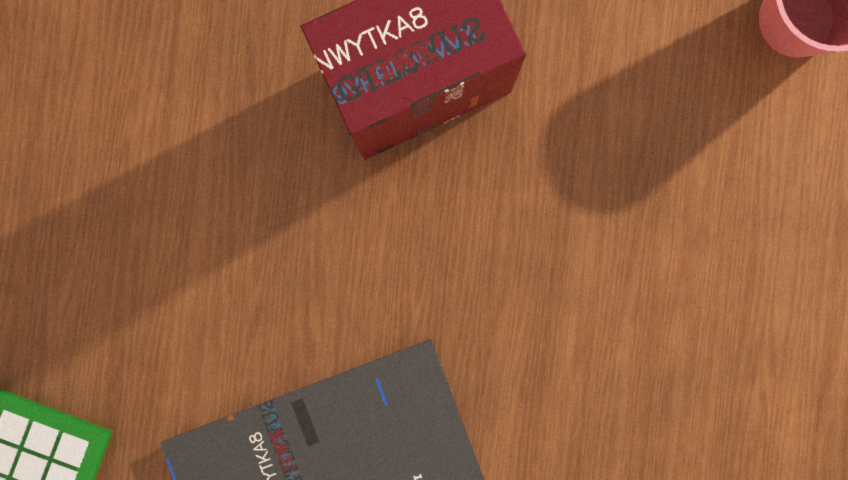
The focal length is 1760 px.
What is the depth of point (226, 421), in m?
1.049
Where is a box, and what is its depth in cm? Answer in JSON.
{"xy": [413, 64], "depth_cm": 88.8}
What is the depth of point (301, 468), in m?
1.048
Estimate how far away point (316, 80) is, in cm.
106.8
